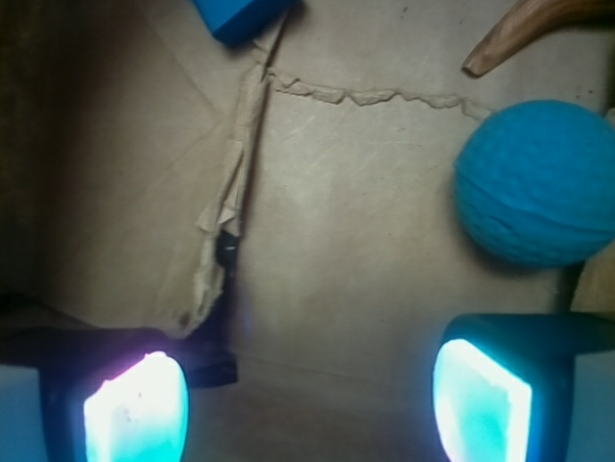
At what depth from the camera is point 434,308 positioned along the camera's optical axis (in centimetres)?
10.3

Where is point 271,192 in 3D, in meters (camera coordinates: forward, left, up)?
(0.108, 0.012, 0.012)

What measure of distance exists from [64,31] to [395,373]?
16.8 centimetres

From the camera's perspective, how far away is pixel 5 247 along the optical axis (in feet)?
0.381

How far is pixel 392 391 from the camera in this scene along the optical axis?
4.14 inches

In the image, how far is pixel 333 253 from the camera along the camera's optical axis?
4.18 inches

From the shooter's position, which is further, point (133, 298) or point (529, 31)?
point (133, 298)

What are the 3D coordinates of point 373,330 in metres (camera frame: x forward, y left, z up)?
(0.106, -0.021, -0.031)

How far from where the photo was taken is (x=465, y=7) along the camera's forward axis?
97 millimetres

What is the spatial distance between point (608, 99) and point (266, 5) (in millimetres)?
105

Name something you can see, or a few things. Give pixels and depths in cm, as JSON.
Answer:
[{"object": "blue ball", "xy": [541, 181], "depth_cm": 7.3}]

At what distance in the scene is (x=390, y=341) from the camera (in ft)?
0.344

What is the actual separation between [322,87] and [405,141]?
3.0 cm

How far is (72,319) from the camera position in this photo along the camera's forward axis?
0.117 meters

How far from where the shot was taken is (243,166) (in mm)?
106

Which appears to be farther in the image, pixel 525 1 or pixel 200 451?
pixel 200 451

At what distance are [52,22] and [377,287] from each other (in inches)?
5.95
